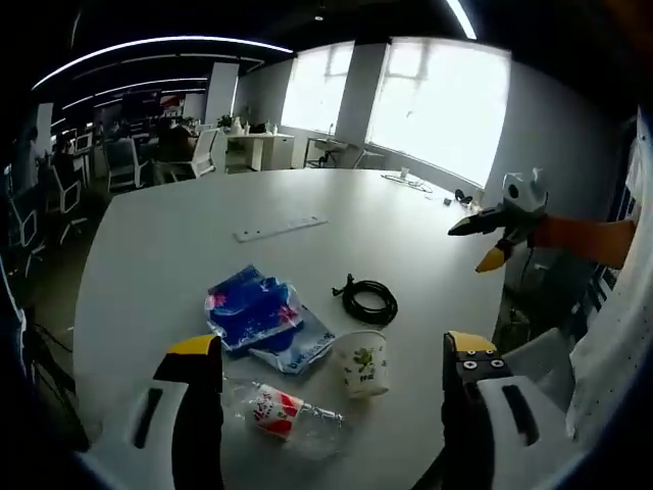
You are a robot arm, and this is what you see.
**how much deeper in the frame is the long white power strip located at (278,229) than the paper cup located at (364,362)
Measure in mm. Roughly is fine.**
348

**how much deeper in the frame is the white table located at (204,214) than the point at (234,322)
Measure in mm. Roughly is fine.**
298

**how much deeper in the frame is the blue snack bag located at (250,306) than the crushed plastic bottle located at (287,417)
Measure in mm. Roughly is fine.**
135

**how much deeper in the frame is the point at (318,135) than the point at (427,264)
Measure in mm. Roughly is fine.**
2893

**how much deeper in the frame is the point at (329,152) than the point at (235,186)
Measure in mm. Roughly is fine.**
2247

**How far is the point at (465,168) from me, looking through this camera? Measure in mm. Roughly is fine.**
2017

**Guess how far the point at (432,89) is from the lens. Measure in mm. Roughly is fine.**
1949

